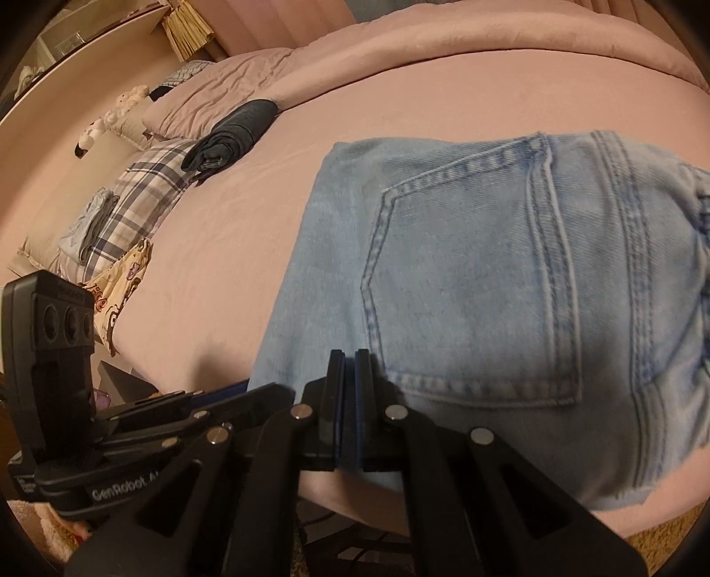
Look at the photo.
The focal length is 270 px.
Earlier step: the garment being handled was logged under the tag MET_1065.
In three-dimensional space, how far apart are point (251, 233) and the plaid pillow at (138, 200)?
58.9 centimetres
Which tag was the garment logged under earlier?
MET_1065
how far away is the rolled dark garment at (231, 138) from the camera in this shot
47.6 centimetres
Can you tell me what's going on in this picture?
Black grippers are at a piece of light blue denim clothing on a pink bed, with pillows and a rolled dark garment farther back.
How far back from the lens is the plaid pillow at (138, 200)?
53.8 centimetres
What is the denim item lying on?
The denim item is lying on the pink bed.
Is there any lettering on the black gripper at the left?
Yes, the black gripper has white lettering on it.
